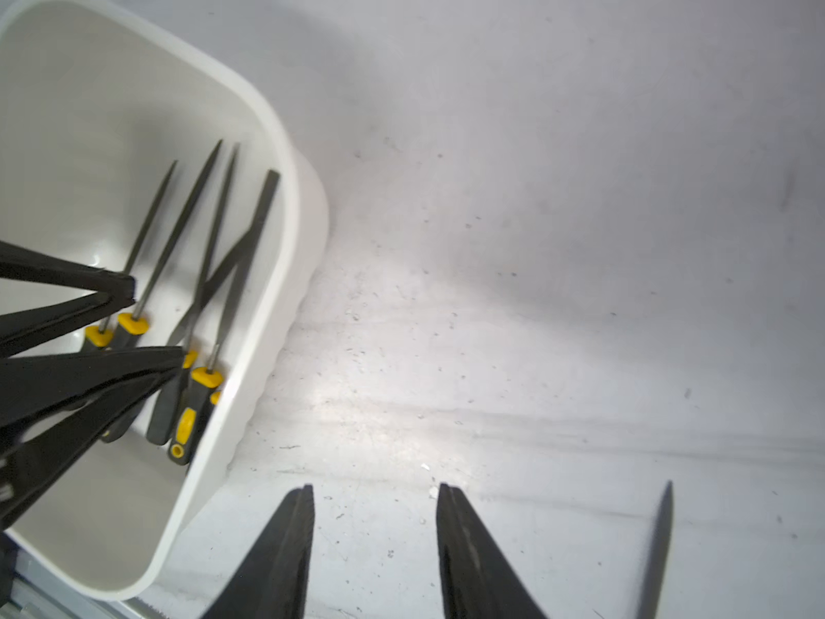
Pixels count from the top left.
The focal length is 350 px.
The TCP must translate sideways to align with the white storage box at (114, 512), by six inches left.
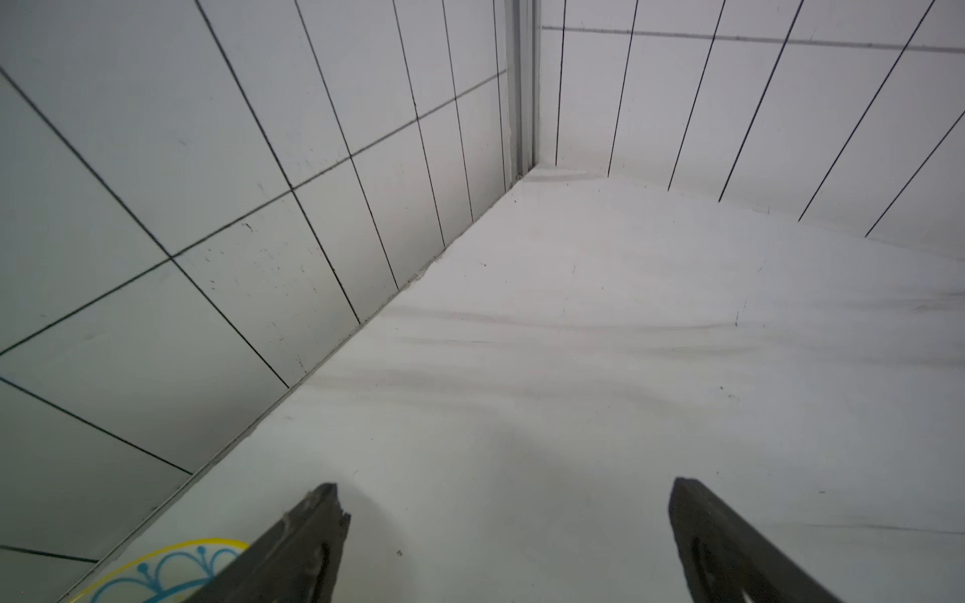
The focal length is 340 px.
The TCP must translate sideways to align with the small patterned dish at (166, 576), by six inches left.
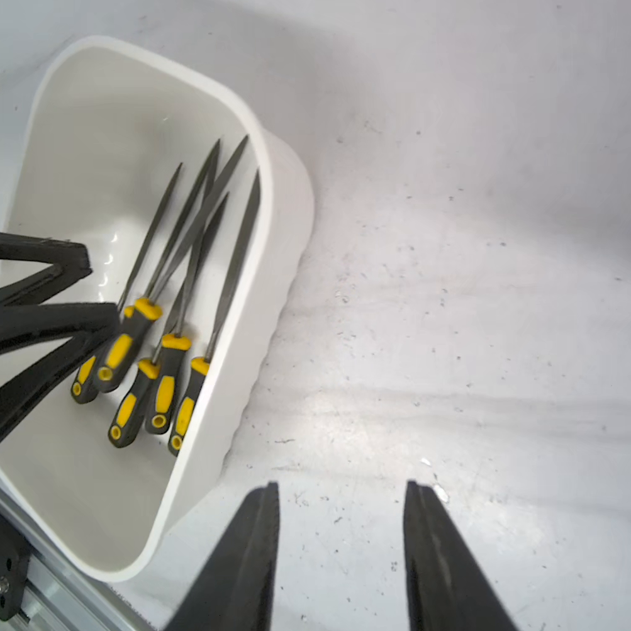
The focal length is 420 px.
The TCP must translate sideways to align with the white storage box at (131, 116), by five inches left.
